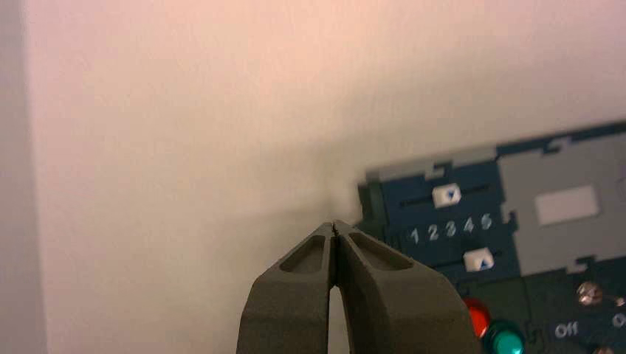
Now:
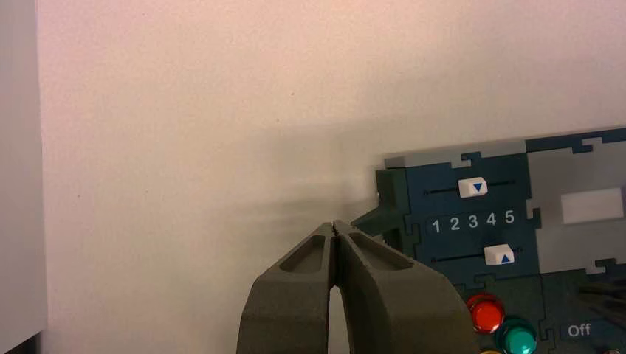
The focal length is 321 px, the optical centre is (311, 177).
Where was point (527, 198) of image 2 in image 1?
[501, 202]
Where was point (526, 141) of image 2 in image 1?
[497, 147]
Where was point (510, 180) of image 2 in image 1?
[483, 186]
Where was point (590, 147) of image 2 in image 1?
[559, 148]
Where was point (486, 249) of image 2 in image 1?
[465, 255]
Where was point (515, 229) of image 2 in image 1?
[492, 233]
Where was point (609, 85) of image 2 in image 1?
[580, 84]
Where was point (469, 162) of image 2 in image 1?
[441, 171]
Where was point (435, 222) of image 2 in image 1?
[414, 231]
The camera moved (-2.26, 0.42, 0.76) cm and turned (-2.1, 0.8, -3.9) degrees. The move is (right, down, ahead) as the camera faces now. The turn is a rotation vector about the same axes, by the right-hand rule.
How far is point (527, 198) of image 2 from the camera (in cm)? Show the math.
In image 1: (501, 202)
Lens distortion: small
Corrected for the turn = (501, 202) rotated by (2.1, -0.8, 3.9) degrees = (493, 203)
Parallax in x = 493 - 527 = -34 px
Pixels from centre = 493 - 311 = 182 px
Depth = (focal length × move right - pixels from centre × move ahead) / parallax = (321 × (-2.26) - 182 × 0.76) / (-34) = (-725.46 - 138.32) / (-34) = -863.78 / (-34) = 25.4 cm
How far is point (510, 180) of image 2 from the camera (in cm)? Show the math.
In image 1: (483, 186)
Lens distortion: small
Corrected for the turn = (483, 186) rotated by (2.1, -0.8, 3.9) degrees = (477, 186)
Parallax in x = 477 - 510 = -33 px
Pixels from centre = 477 - 311 = 166 px
Depth = (focal length × move right - pixels from centre × move ahead) / parallax = (321 × (-2.26) - 166 × 0.76) / (-33) = (-725.46 - 126.16) / (-33) = -851.62 / (-33) = 25.8 cm
